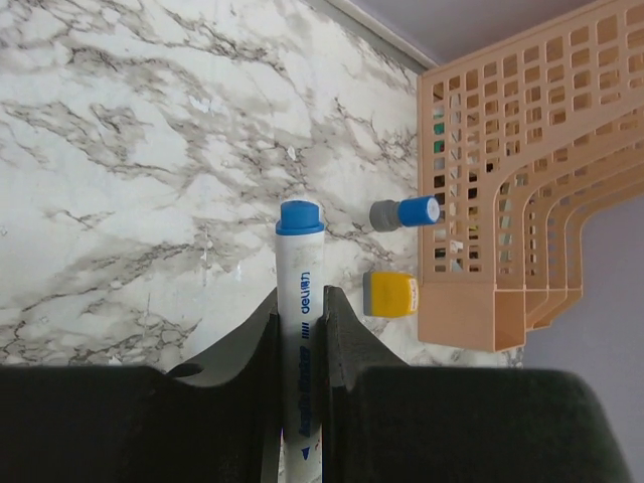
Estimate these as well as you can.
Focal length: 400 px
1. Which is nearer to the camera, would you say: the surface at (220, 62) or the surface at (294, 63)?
The nearer to the camera, of the surface at (220, 62) and the surface at (294, 63), is the surface at (220, 62).
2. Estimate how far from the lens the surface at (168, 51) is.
The surface at (168, 51) lies at roughly 26.5 cm from the camera.
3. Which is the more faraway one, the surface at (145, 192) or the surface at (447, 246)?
Between the surface at (145, 192) and the surface at (447, 246), the one lying at greater depth is the surface at (447, 246).
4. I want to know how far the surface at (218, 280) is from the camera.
From where the picture was taken, the surface at (218, 280) is about 28.3 cm away.
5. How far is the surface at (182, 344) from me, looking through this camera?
Along the camera's viewing axis, the surface at (182, 344) is 26.2 cm out.
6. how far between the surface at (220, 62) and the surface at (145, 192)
From the surface at (220, 62) to the surface at (145, 192) it is 11.7 cm.
